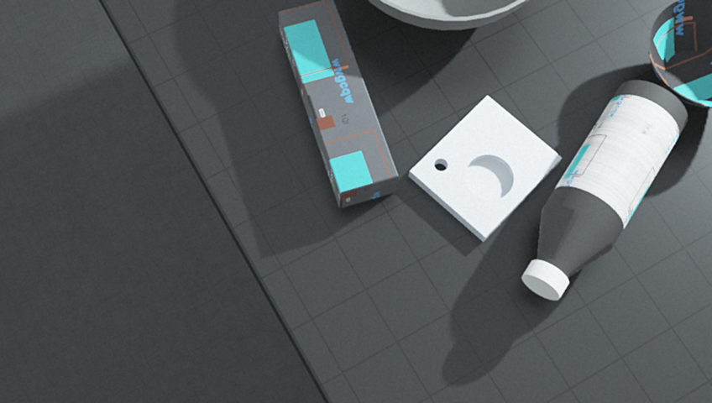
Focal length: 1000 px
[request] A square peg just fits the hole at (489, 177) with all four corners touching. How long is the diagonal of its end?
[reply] 3.7 cm
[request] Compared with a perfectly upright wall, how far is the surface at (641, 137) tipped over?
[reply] 80°
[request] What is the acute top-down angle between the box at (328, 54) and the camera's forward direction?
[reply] 23°
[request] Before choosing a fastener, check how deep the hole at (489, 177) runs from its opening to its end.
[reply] 0.6 cm
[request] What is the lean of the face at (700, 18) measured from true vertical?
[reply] 32°
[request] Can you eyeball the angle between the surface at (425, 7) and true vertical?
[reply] 77°
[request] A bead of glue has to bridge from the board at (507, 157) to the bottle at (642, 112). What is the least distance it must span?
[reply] 1.3 cm
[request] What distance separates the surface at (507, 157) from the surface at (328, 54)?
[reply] 15.7 cm
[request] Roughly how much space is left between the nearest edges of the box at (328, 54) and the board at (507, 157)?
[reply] 1.4 cm
